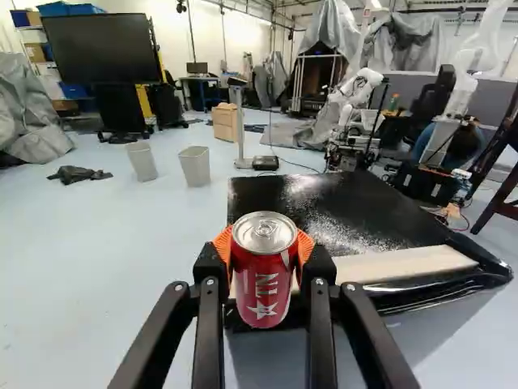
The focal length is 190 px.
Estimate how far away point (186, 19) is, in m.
5.51
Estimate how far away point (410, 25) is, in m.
2.96
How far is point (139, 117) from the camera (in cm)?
356.2
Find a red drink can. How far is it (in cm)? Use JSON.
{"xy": [260, 285], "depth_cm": 16.9}
